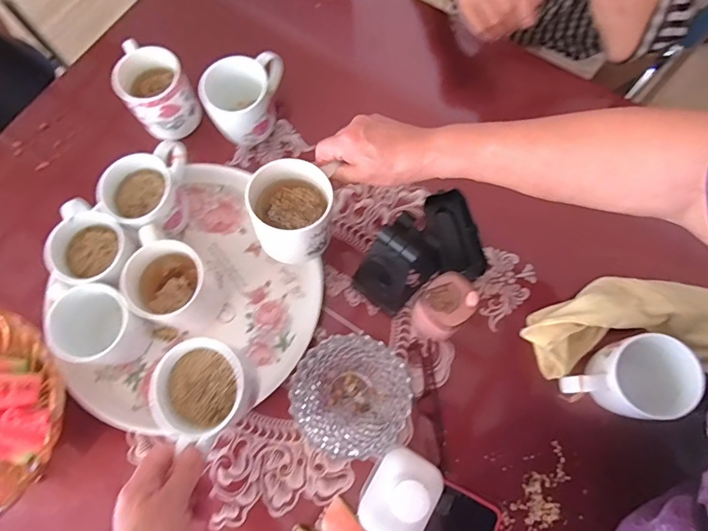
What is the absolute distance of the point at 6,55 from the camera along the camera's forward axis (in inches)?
38.16

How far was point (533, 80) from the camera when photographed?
2.275 ft

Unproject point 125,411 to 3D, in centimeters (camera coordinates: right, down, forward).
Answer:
(-24.7, 15.7, 49.0)

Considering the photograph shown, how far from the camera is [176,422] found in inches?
14.97

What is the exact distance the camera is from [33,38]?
3.376 feet

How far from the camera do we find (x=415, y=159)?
40.4cm

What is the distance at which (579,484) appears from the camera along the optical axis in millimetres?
467

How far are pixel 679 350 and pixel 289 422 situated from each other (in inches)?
15.45

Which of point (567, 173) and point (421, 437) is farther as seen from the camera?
point (421, 437)

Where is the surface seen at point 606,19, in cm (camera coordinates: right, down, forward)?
(30.8, -30.0, 55.5)

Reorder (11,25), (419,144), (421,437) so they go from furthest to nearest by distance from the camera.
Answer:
(11,25)
(421,437)
(419,144)

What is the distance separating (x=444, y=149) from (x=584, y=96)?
0.427 m

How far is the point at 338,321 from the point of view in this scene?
1.726ft

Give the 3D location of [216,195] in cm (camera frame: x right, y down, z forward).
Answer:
(-17.3, -8.8, 57.2)

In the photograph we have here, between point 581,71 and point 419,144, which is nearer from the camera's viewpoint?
point 419,144

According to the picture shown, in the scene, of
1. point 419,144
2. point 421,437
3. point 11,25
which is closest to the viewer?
point 419,144

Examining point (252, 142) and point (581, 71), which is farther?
point (581, 71)

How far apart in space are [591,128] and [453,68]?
16.56 inches

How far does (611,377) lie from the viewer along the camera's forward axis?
42.9 centimetres

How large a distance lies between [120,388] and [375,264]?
1.028ft

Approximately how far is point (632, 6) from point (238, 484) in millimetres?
698

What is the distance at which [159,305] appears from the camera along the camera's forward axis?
474mm

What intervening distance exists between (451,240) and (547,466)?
0.264 m
